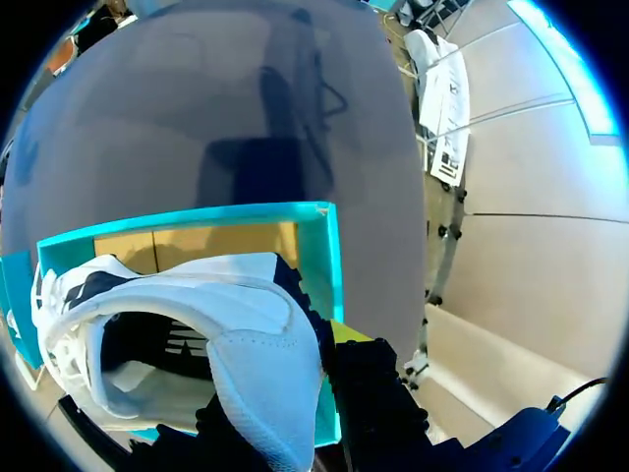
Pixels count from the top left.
Please tell me whether the shoebox located at 318,255 or the spot at 218,129 is farther from the camera. Return JSON. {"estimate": "spot at 218,129"}
Using depth, how far is the shoebox located at 318,255 from the spot at 460,237, in meters? Return JSON. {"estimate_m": 1.510}
For my depth test, please say which of the spot at 460,237 and the spot at 391,256 is the farther object. Return JSON. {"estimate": "spot at 460,237"}
Give the 3D distance separating the spot at 315,88 and the spot at 289,178. I need it in meters. Return JSON. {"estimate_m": 0.169}
how far is it the spot at 253,80 to the spot at 218,129
I need it in meters. Return JSON. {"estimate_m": 0.104}
